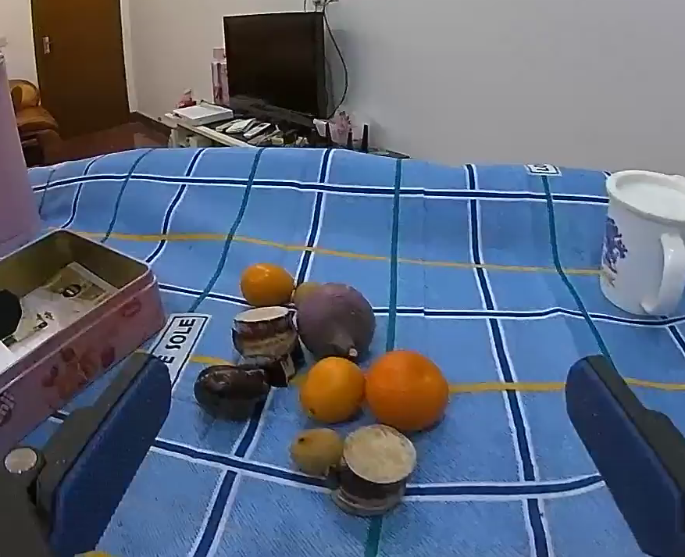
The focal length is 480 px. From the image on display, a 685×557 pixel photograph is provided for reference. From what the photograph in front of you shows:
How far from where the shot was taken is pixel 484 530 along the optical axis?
0.671 feet

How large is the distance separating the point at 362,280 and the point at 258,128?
1839mm

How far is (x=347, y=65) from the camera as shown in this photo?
1822 millimetres

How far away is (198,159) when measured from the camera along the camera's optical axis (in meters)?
0.526

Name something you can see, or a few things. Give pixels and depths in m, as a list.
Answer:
- large round orange [406,390]: 0.256 m
- desk [518,542]: 0.195 m
- small yellow-green round fruit [316,450]: 0.236 m

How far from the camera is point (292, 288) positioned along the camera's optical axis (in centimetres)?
38.2

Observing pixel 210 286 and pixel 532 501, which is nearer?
pixel 532 501

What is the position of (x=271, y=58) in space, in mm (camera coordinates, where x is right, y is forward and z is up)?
(-328, 1966, 973)

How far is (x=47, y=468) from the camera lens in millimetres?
69

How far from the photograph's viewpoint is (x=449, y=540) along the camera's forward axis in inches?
7.95

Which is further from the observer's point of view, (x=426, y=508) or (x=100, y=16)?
(x=100, y=16)

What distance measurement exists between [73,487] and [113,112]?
4.768 meters

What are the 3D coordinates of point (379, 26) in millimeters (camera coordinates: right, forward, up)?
(135, 1620, 938)

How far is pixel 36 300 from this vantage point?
1.229 ft

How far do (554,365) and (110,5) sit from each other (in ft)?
15.438

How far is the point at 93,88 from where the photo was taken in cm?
378.5

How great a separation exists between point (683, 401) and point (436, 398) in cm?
17.6

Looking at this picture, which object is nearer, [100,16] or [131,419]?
[131,419]
